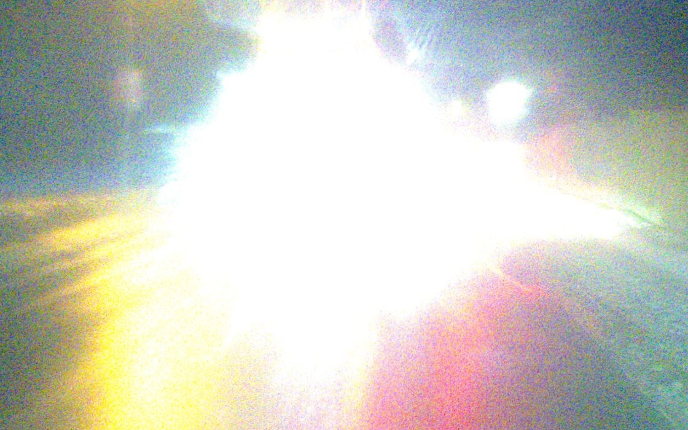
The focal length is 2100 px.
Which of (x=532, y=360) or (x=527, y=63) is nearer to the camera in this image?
(x=532, y=360)

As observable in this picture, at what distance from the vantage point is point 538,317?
1910cm

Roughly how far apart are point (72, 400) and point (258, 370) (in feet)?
7.09

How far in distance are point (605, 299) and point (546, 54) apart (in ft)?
161

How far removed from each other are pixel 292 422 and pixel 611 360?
4.35 m

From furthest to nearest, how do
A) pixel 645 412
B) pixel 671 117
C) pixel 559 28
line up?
pixel 559 28, pixel 671 117, pixel 645 412

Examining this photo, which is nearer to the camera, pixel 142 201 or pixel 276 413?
pixel 276 413

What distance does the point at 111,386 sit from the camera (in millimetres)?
13917

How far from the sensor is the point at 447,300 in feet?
83.7

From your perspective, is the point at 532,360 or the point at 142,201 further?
the point at 142,201

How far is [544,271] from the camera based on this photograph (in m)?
25.6

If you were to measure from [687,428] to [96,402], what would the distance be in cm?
365

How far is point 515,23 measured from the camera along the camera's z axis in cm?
6941

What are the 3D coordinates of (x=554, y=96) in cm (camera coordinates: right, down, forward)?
(696, -390, 6939)

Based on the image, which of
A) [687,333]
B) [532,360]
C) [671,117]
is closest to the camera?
[532,360]

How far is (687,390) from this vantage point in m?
12.9

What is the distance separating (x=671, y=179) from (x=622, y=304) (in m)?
18.2

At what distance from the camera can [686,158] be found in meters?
35.3

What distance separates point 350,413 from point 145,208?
31186 mm

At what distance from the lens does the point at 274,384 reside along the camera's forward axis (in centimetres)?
1402

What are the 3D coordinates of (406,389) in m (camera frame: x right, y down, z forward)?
(0.76, 2.11, 25.60)

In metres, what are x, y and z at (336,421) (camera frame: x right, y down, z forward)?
(-0.04, 1.19, 12.25)

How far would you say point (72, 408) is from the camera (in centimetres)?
1307
